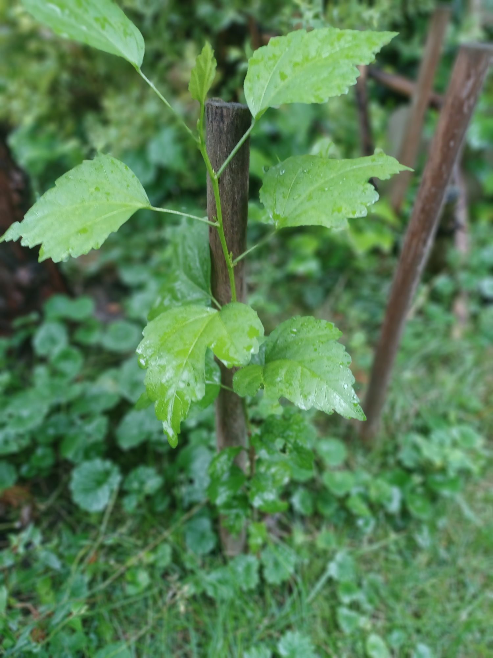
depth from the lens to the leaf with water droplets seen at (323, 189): 38cm
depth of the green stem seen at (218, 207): 38cm
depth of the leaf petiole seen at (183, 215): 40cm
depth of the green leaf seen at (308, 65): 35cm
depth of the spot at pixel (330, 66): 34cm
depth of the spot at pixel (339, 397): 37cm
